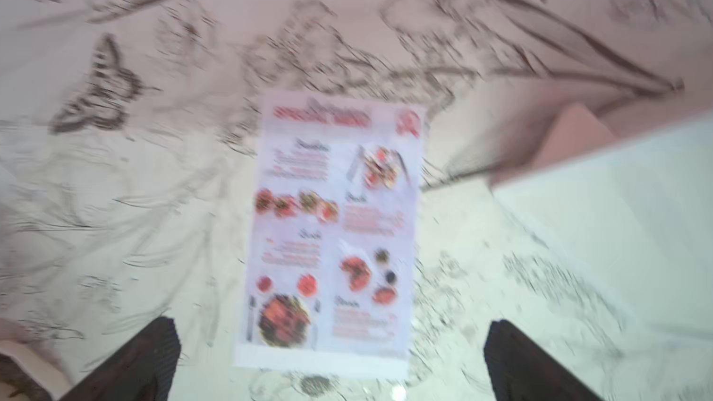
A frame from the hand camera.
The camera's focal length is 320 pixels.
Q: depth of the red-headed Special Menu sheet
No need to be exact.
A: The camera is 26 centimeters from the red-headed Special Menu sheet.
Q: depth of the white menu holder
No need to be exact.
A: The camera is 18 centimeters from the white menu holder.
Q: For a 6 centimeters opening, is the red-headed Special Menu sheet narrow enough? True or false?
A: false
